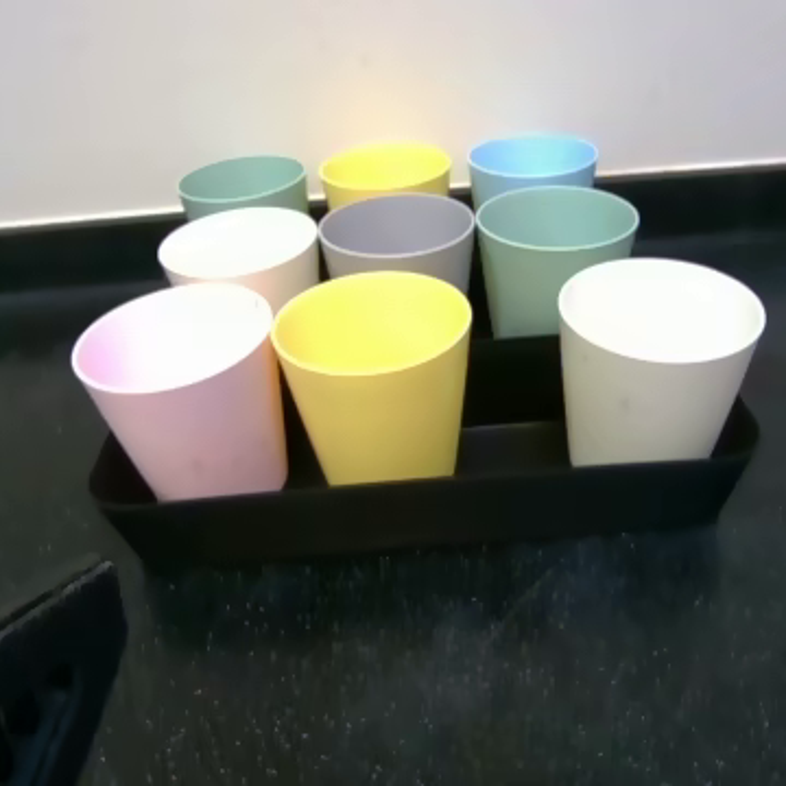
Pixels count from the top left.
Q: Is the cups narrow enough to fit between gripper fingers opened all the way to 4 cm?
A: Nope
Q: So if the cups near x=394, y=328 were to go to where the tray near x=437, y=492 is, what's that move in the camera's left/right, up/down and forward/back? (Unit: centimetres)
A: Right: 1.8 cm, down: 6.5 cm, back: 3.5 cm
